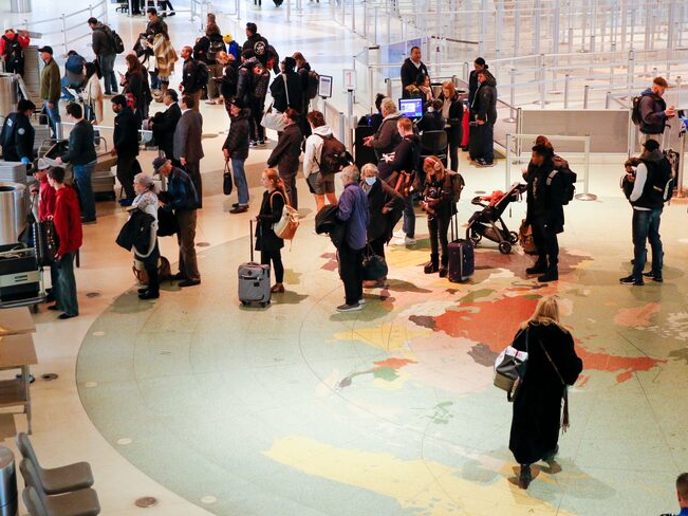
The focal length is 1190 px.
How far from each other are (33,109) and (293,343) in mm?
5885

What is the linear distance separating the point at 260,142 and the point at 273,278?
7.47 m

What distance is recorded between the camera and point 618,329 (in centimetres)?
1087

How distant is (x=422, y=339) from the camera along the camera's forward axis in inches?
421

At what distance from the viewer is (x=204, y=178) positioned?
17428mm

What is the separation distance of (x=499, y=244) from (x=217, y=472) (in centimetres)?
609

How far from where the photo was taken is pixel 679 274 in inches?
491

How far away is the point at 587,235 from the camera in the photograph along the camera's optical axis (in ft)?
46.2

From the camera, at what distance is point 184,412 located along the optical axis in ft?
30.5

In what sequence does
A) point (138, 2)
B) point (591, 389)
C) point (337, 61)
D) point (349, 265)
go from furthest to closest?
point (138, 2) → point (337, 61) → point (349, 265) → point (591, 389)

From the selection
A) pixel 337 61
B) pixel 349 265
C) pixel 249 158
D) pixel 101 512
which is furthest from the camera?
pixel 337 61

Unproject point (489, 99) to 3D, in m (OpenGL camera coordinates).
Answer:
(2.14, 2.32, -17.37)

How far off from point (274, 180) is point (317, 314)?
137 centimetres

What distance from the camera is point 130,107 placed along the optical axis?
15.5 meters

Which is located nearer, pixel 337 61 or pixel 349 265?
pixel 349 265

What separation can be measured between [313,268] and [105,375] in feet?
11.7

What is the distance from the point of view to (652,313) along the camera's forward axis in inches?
445

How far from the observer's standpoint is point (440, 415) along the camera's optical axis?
9118 mm

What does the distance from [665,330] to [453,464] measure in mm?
3410

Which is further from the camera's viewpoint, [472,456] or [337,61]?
[337,61]

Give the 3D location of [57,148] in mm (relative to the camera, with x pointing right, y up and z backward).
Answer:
(-3564, 1361, -14795)

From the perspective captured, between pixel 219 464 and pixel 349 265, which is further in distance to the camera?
pixel 349 265

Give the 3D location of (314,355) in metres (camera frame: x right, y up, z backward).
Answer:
(-0.26, -0.86, -10.40)
